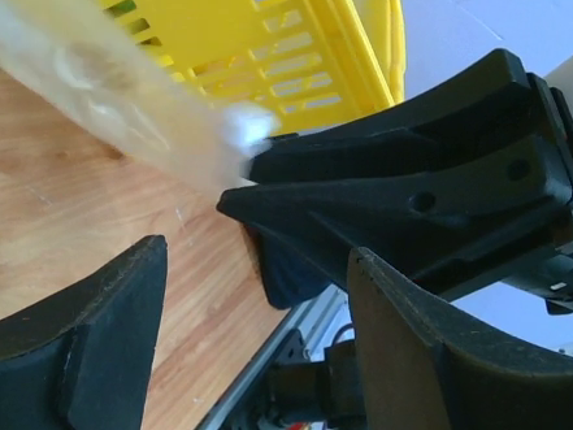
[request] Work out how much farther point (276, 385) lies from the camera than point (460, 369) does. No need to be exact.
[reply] About 49 cm.
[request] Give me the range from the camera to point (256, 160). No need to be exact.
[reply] About 22 cm.
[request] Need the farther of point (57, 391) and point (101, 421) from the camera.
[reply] Point (101, 421).
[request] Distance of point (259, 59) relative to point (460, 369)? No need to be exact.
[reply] About 30 cm.
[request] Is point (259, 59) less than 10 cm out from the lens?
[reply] No.
